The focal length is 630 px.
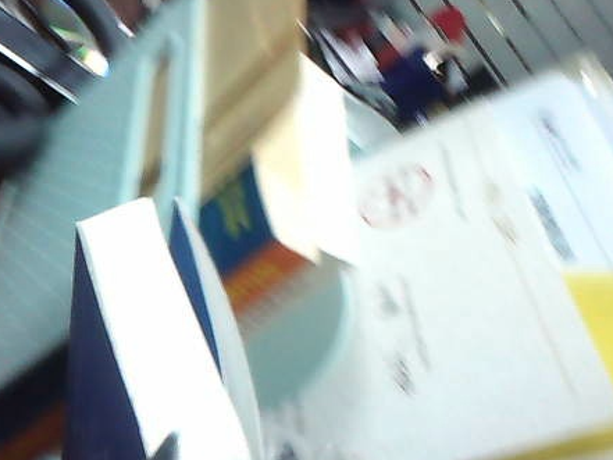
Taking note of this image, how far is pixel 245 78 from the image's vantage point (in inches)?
10.21

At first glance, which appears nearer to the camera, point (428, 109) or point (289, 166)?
point (289, 166)

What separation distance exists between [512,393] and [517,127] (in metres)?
0.18

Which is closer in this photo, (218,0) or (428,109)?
(218,0)

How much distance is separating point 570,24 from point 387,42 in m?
0.45

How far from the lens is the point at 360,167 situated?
39.0 cm

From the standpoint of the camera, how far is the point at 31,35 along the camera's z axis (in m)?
0.46

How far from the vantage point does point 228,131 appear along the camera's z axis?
247mm

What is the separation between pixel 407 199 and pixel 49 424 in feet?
0.70

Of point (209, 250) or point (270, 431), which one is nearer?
point (209, 250)

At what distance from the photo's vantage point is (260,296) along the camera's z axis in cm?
22.4

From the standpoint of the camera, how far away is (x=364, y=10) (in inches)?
52.68

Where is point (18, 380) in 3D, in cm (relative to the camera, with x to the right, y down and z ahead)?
(-12.5, 6.5, 27.4)

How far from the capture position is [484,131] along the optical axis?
0.38 metres

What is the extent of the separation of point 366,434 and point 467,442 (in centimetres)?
4.6

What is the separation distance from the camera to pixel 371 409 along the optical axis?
29.4 centimetres

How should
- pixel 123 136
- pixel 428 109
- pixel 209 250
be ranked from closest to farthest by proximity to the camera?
1. pixel 209 250
2. pixel 123 136
3. pixel 428 109

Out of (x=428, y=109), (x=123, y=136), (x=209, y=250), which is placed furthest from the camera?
(x=428, y=109)

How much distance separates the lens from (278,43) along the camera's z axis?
9.96 inches

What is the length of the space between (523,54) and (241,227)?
140.9 centimetres

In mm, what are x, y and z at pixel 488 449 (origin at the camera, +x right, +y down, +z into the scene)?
(73, 89, 262)

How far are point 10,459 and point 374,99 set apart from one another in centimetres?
92.0

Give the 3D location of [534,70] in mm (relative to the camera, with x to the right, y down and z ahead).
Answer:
(524, -369, 1467)
